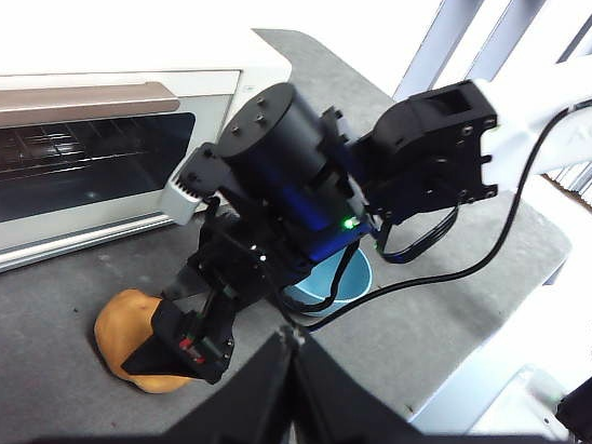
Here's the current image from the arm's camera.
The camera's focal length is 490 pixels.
Measure the sideways offset of the blue bowl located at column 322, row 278 from the jaws. I need it in cm.
=> 3.5 cm right, approximately.
Distance from the end of the fingers to the beige handle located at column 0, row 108, please. I need it in cm.
=> About 25.8 cm.
How far ahead along the tool axis is the blue bowl from the TCP? I need it in cm.
=> Looks like 40.6 cm.
